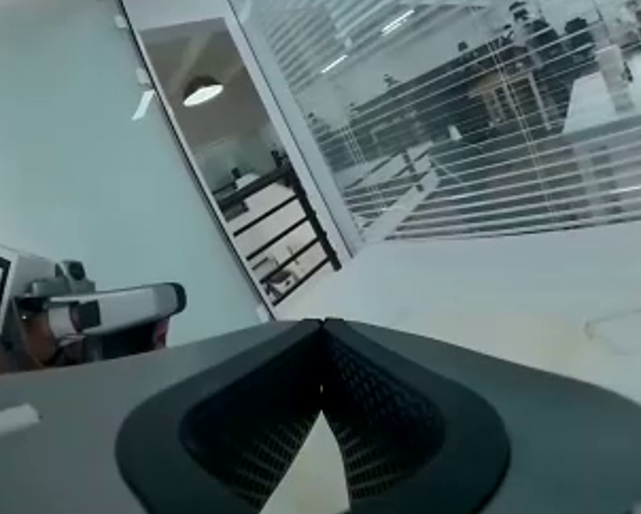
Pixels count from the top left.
Estimate how far from the lens the spot at pixel (185, 283) is.
a. 62 inches
b. 110 inches
c. 35 inches
d. 19 inches
a.
Could you estimate how far the spot at pixel (472, 117) is from the camera?
a. 10 inches
b. 7 inches
c. 19 inches
d. 13 inches
c.
Could you figure out which of the spot at pixel (298, 162) and the spot at pixel (508, 262) is farther away?
a. the spot at pixel (508, 262)
b. the spot at pixel (298, 162)
b.
Estimate the camera's range to the spot at pixel (143, 153).
a. 55 inches
b. 31 inches
c. 99 inches
a.
Estimate depth: the spot at pixel (217, 232).
a. 22 inches
b. 38 inches
c. 65 inches
d. 13 inches
c.
From the camera, how far is the spot at pixel (414, 20)?
a. 27 inches
b. 17 inches
b.
Give an estimate of the distance between the spot at pixel (472, 117) and the spot at pixel (414, 20).
a. 5 inches
b. 1 inch
c. 8 inches
d. 3 inches
c.
need distance the spot at pixel (508, 262) to the spot at pixel (185, 283)
a. 118 inches
b. 57 inches
b.
